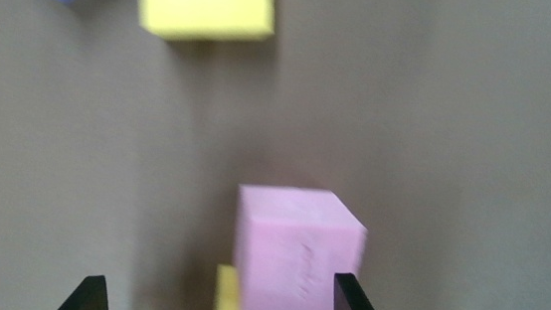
Prompt: Euclidean distance, fingertips → the pink cube near (295, 249) in cm? Digits only.
Response: 4.3

